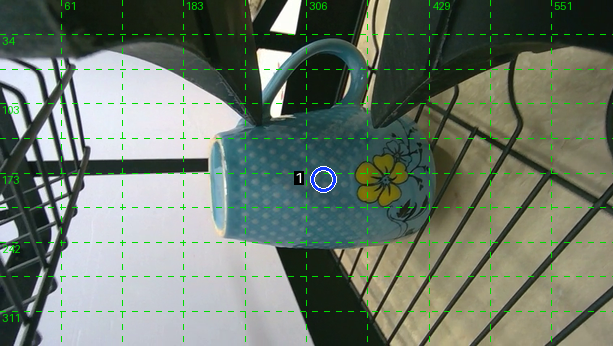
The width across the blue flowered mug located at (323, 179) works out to 10.5 cm.
